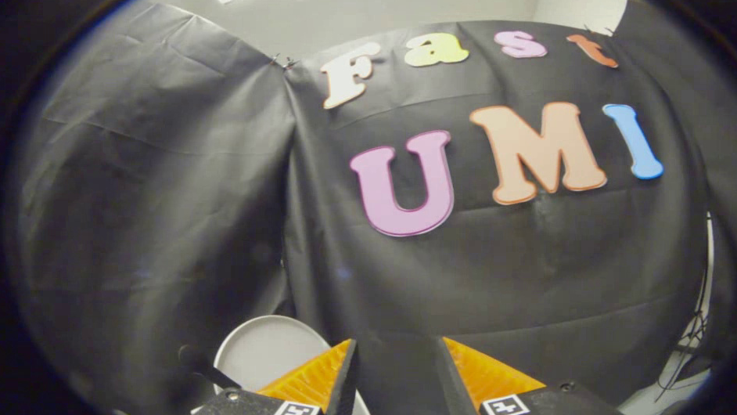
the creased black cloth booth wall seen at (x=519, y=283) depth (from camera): 50 cm
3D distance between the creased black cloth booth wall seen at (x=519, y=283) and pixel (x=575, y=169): 39 cm
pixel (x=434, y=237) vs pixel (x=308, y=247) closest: pixel (x=434, y=237)
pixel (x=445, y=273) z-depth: 59 cm
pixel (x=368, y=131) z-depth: 85 cm
